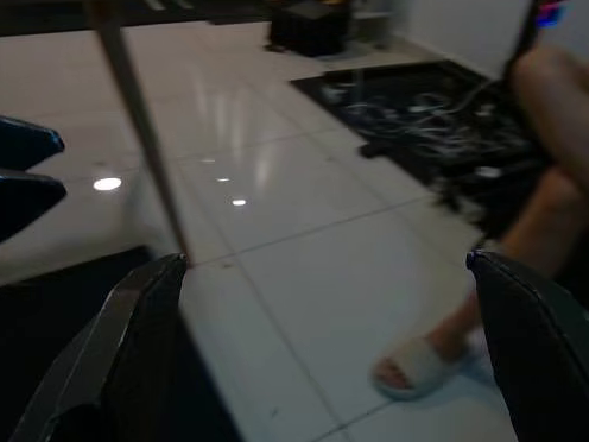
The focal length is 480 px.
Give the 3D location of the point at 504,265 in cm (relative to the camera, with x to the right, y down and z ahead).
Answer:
(4.2, 0.9, 9.7)

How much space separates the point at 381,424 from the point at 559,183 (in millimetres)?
556

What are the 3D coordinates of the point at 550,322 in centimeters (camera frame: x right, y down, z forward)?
(4.2, 1.6, 7.9)

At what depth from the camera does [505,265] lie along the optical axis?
9.7 centimetres

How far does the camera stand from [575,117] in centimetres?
83.9

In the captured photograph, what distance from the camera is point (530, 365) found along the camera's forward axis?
0.084m

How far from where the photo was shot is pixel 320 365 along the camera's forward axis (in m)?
1.038

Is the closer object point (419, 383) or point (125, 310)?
point (125, 310)

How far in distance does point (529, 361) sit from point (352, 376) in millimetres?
987

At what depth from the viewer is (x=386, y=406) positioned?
0.973 metres

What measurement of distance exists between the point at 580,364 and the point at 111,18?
1023 mm

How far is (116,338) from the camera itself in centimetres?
7.7

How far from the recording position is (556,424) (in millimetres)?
76

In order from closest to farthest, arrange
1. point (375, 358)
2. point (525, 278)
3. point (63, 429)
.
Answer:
point (63, 429), point (525, 278), point (375, 358)

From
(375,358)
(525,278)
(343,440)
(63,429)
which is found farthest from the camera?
(375,358)

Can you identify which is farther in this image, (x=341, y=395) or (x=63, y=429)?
(x=341, y=395)

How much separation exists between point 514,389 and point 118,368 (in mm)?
69

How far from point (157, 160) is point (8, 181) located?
38.75 inches

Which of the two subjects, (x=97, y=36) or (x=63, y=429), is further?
(x=97, y=36)

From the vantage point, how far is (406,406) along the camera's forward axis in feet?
3.200

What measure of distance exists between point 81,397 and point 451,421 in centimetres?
101.7

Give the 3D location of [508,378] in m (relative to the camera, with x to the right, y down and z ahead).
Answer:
(0.040, 0.030, 0.092)

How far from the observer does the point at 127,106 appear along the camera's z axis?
1021 millimetres
